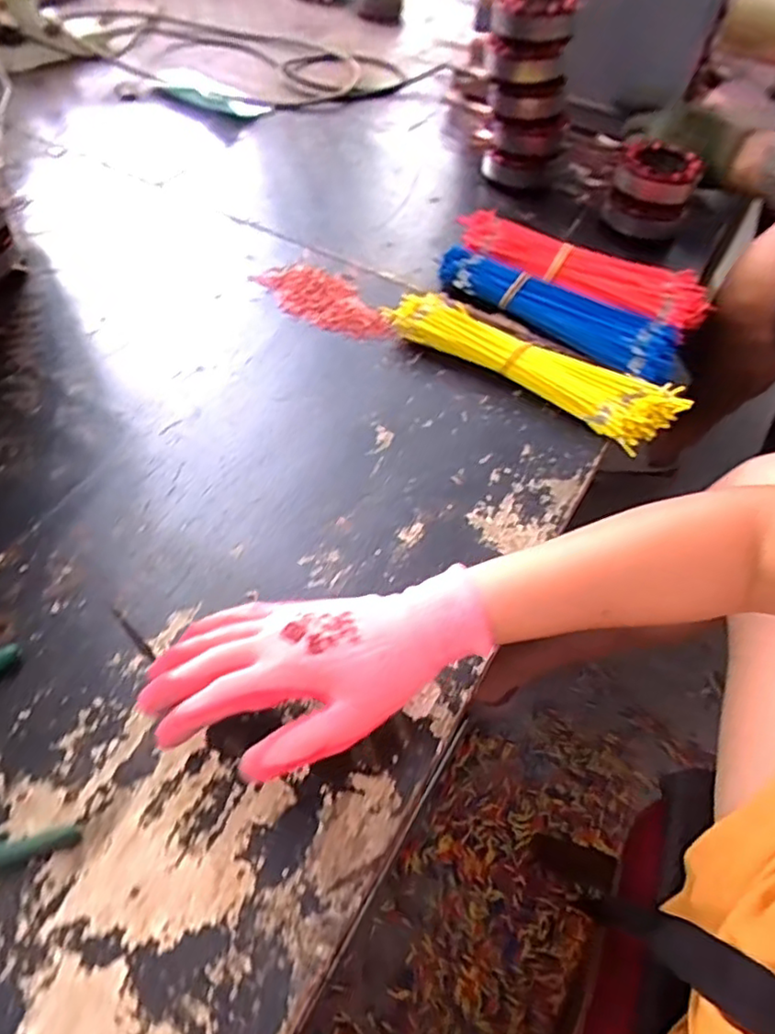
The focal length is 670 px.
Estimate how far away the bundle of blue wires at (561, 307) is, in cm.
65.1
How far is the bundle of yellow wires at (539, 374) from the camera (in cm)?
60.6
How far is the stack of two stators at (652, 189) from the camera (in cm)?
76.5
